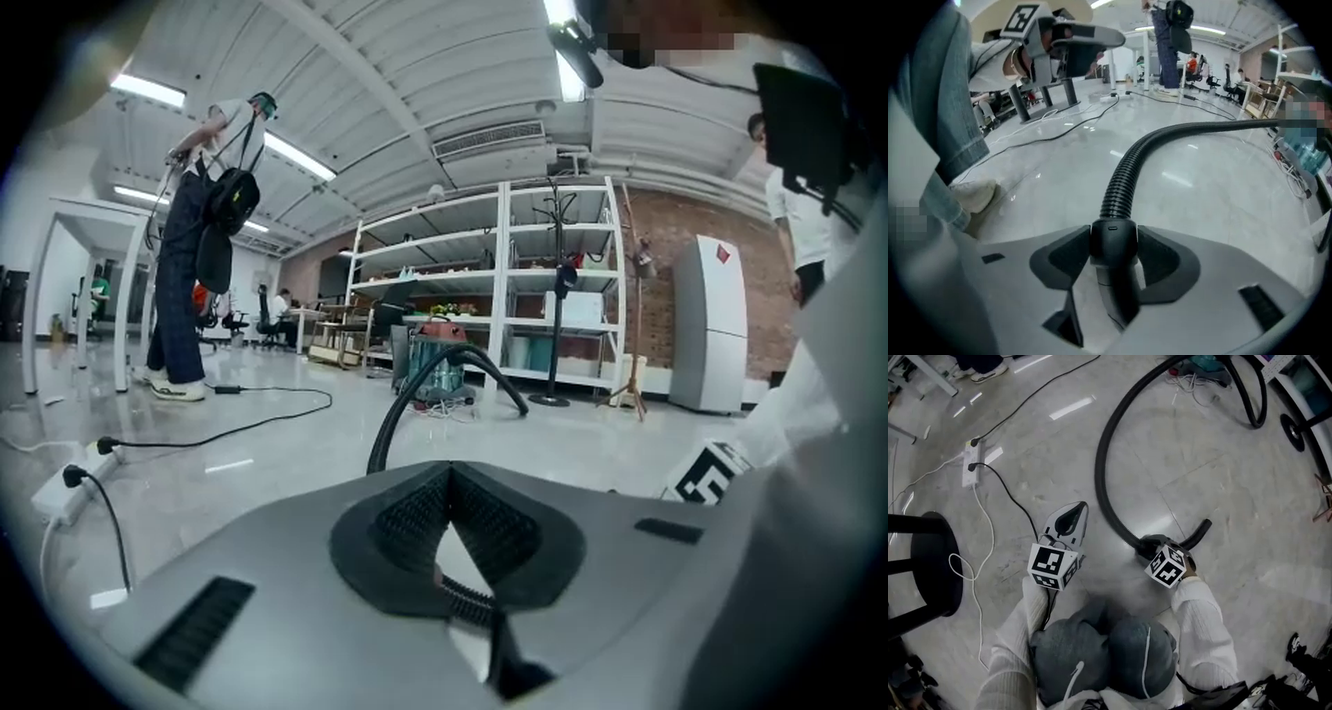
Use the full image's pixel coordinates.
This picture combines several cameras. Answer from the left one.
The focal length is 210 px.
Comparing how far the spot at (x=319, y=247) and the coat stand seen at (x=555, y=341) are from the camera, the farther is the spot at (x=319, y=247).
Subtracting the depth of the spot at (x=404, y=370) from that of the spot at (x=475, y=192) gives 1.27 m.
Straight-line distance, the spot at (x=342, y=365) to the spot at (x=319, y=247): 4.14 m.
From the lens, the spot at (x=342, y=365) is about 2.01 m away.
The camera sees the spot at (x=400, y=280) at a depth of 2.24 m.
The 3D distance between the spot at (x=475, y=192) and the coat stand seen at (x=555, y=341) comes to 2.50 m.
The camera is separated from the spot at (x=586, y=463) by 0.52 m.
